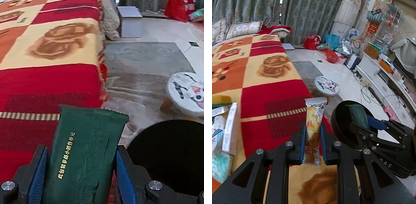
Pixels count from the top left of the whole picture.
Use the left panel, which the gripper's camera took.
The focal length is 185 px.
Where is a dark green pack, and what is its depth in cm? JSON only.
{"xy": [85, 167], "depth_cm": 10.2}
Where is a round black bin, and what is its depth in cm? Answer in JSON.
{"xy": [189, 160], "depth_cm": 26.8}
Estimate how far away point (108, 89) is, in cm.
100.5
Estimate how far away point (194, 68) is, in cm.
106.8
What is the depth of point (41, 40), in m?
0.464
